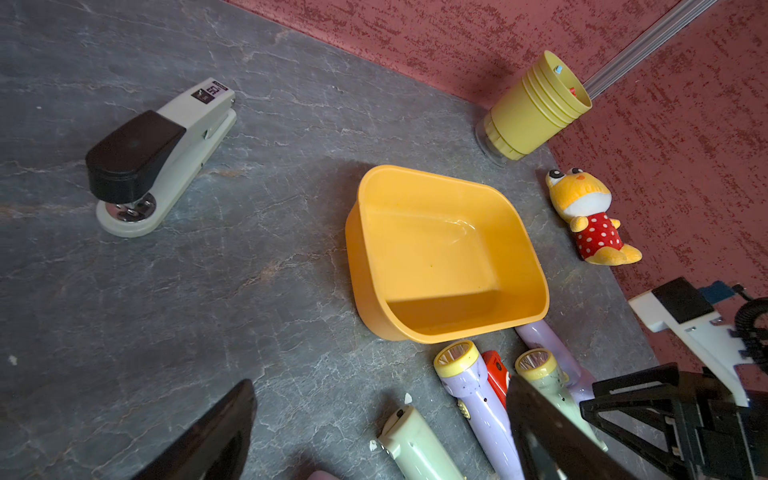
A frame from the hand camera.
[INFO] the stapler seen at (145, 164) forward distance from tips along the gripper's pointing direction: 11 centimetres
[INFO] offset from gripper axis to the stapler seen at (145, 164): left 15 centimetres, up 5 centimetres
